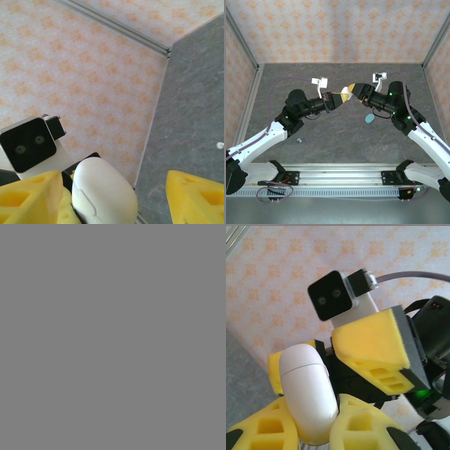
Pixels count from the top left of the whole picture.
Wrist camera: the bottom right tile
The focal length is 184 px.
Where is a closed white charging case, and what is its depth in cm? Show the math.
Position in the image: (307, 393)
Opposite edges: (286, 401), (332, 387)
Size in pixels = √((332 − 286)² + (401 − 387)²) = 48 px
Actual size ≈ 1.9 cm
Depth = focal length × actual size / size in pixels = 184 × 1.9 / 48 = 7.3 cm
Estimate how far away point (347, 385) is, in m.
0.170
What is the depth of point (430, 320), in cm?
19.7
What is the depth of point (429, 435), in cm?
40.5
